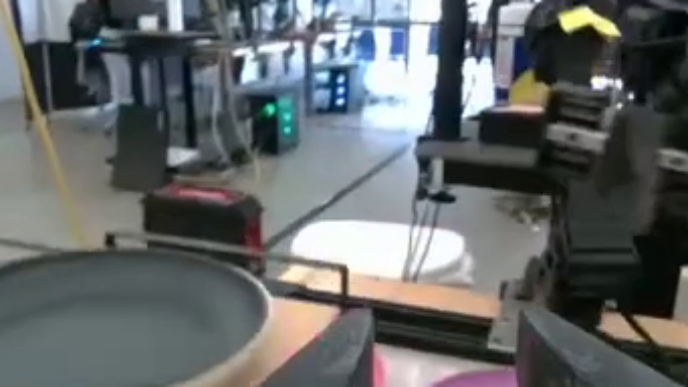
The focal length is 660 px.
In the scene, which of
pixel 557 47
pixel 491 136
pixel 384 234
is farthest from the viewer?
pixel 384 234

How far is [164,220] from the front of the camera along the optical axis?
2.546 meters

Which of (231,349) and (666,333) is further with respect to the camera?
(666,333)

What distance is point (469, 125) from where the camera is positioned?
110.8 centimetres

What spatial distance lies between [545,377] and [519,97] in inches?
42.93

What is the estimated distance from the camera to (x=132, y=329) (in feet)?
1.352

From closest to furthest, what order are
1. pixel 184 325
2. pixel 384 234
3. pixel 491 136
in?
pixel 184 325 → pixel 491 136 → pixel 384 234

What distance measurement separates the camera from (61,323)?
1.353 ft

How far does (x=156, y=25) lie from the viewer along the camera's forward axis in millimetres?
3977

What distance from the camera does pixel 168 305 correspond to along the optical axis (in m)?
0.433

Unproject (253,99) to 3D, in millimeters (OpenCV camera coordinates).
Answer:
(-645, -670, 4814)

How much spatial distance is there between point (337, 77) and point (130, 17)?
6.250ft

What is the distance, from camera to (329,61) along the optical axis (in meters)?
5.356

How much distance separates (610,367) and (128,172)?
160.58 inches

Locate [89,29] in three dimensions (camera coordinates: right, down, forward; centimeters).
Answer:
(-183.5, -118.6, 493.0)

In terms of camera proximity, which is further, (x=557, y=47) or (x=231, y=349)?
(x=557, y=47)

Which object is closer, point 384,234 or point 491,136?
point 491,136

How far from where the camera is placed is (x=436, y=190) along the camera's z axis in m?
1.107

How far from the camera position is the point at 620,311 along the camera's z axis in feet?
2.317

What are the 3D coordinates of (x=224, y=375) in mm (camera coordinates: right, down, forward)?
(-62, 96, 343)

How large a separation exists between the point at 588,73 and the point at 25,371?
0.598 metres

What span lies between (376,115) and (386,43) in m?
0.589

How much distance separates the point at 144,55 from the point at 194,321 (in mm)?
3769
